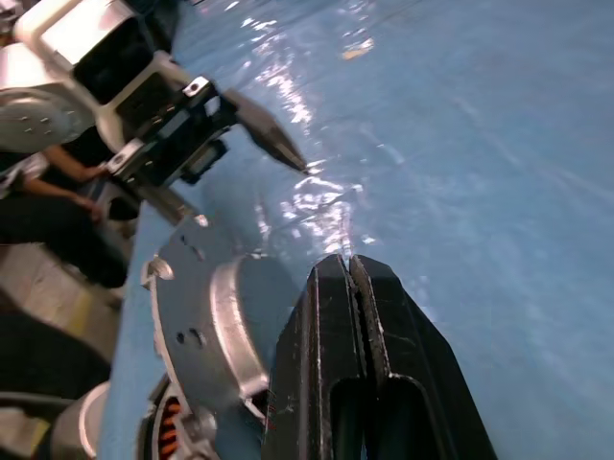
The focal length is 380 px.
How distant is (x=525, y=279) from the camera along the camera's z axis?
0.176 m

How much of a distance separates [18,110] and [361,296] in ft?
0.828

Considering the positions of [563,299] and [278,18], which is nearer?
[563,299]

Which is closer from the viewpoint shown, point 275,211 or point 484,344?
point 484,344

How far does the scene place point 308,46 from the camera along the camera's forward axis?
0.445m

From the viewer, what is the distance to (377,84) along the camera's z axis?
0.342 m

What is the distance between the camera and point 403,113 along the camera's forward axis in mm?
300

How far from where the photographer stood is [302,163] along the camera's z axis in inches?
7.50

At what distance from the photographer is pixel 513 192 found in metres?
0.211

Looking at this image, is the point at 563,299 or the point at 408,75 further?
the point at 408,75

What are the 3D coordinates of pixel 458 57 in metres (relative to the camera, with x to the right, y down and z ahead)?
(0.134, -0.150, 0.321)

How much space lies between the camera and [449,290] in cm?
18.6

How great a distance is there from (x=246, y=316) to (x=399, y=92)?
265 millimetres

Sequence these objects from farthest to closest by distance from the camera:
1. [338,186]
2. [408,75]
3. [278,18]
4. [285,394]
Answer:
[278,18] > [408,75] > [338,186] > [285,394]

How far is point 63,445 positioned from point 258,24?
0.564 metres

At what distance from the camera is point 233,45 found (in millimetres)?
545

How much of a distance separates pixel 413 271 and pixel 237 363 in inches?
4.83

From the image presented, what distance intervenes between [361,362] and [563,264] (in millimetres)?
157

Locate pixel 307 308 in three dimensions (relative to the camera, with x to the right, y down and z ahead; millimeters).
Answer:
(1, 15, 74)

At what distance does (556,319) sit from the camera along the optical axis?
0.160m

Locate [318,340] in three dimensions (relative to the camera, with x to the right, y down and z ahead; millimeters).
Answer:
(3, 18, 65)

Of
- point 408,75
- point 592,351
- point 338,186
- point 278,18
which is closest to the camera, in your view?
point 592,351

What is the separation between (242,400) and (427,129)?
0.775ft
